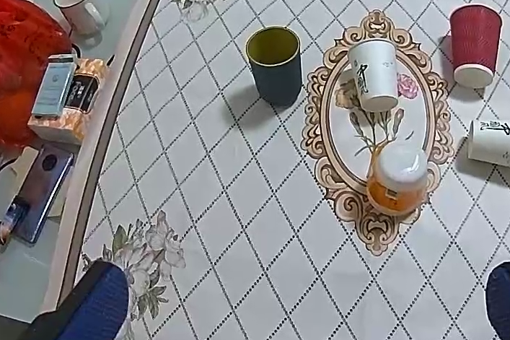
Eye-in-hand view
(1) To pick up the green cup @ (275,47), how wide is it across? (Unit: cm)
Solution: 6.6
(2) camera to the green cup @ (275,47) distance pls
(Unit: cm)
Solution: 61.5
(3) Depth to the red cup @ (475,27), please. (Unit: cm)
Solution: 62.8
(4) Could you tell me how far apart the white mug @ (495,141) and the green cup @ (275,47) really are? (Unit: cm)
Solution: 33.0
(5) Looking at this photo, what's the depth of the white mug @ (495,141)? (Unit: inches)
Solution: 21.7
